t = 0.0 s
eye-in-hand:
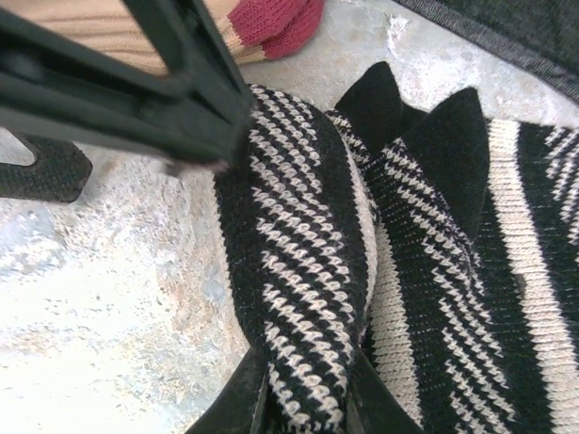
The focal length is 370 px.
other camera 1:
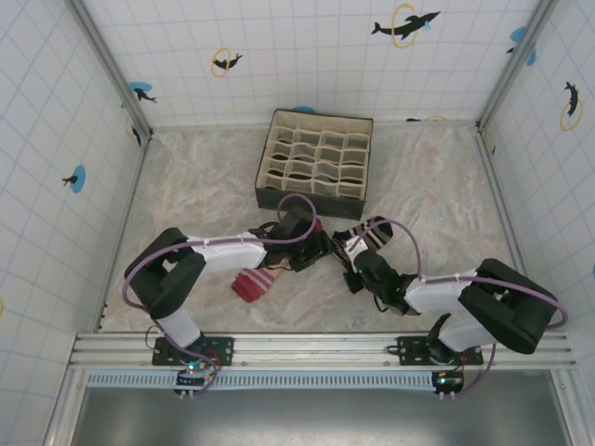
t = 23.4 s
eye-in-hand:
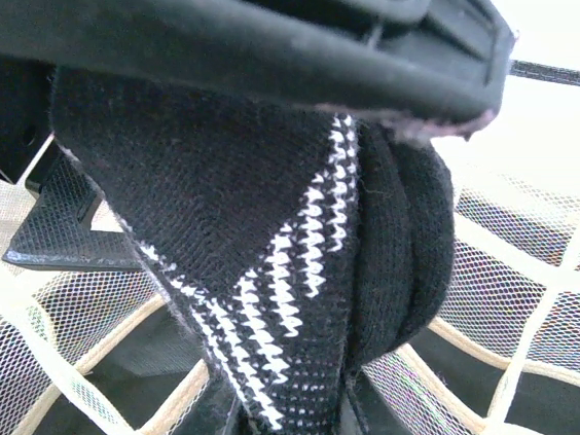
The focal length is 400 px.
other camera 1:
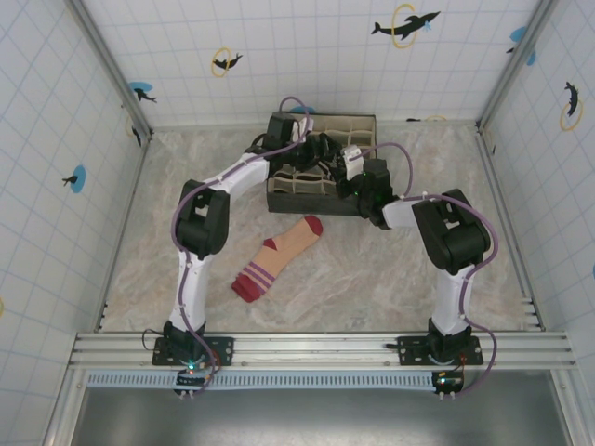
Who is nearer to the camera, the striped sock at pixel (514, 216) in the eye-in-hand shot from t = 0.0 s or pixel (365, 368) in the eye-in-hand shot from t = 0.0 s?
pixel (365, 368) in the eye-in-hand shot from t = 0.0 s
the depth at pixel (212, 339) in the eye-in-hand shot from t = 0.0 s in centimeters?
10.7 cm
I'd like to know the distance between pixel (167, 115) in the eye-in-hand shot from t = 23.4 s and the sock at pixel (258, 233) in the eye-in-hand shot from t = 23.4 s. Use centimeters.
2.2 cm
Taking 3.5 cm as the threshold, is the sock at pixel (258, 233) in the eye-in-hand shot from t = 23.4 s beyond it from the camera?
yes
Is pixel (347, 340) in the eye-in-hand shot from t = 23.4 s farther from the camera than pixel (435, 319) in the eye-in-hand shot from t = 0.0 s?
no
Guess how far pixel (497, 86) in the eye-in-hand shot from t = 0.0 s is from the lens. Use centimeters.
14.6 cm
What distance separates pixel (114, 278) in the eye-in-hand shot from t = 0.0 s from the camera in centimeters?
11.6 cm
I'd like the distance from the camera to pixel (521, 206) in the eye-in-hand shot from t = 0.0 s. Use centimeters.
11.7 cm
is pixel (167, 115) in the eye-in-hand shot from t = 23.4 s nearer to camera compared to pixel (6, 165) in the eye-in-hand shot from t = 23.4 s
yes
